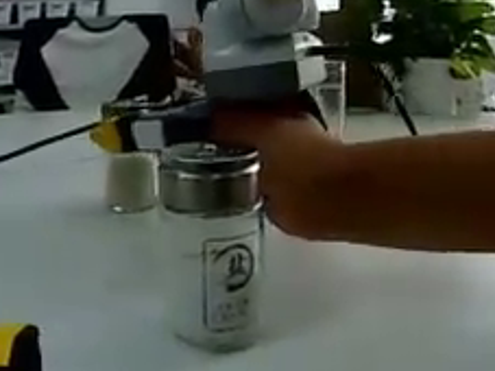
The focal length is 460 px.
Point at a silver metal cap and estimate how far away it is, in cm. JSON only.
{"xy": [208, 180], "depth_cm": 17.6}
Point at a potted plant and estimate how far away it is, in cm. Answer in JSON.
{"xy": [439, 27], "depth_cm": 97.2}
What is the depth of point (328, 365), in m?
0.178
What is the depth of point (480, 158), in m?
0.203
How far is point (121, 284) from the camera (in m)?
0.241
